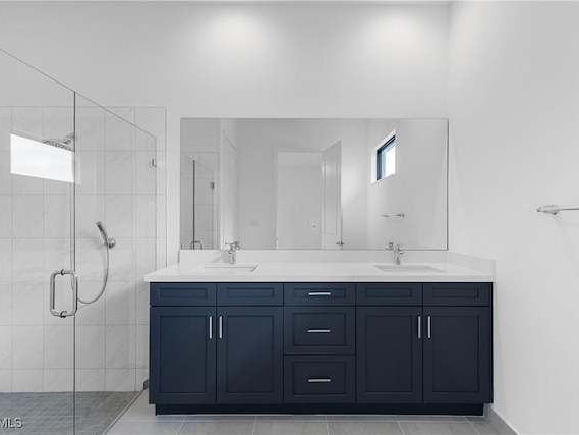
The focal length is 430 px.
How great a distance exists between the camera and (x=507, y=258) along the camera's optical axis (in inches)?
92.7

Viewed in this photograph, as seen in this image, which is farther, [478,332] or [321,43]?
[321,43]

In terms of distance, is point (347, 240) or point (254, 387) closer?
point (254, 387)

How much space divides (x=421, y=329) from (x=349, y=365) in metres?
0.47

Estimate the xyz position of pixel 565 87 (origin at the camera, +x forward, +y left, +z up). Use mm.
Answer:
(1865, -1172, 554)

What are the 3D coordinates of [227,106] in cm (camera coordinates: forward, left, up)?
(312, 45, 81)

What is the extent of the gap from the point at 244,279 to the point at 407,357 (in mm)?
1053

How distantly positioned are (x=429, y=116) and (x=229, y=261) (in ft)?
5.87

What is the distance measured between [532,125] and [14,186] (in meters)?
2.28

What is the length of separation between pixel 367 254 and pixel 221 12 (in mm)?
2048

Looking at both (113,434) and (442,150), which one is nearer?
(113,434)

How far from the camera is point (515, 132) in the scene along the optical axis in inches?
88.3

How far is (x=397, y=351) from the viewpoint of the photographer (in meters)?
2.54

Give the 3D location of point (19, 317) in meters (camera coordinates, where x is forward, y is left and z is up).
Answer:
(1.66, 1.06, -0.39)

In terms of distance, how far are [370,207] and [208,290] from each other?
132 centimetres

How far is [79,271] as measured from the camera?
7.08 feet

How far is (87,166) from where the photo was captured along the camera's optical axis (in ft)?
7.38

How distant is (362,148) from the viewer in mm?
3135

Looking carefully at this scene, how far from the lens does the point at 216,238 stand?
309 cm

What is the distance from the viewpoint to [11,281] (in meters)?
1.63

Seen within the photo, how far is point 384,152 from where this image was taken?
3.11m
